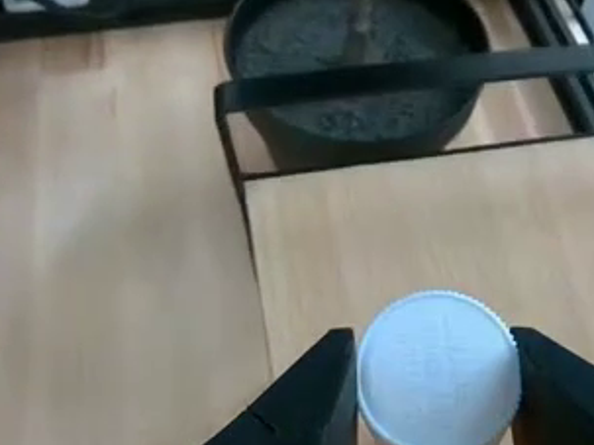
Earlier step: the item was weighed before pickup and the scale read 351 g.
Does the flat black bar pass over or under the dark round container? Over
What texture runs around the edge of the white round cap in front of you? Fine ridges
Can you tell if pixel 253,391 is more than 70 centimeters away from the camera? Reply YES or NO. NO
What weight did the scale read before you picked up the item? 351 g
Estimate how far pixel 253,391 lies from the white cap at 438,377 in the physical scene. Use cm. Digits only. 22.5
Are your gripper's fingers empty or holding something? Holding something
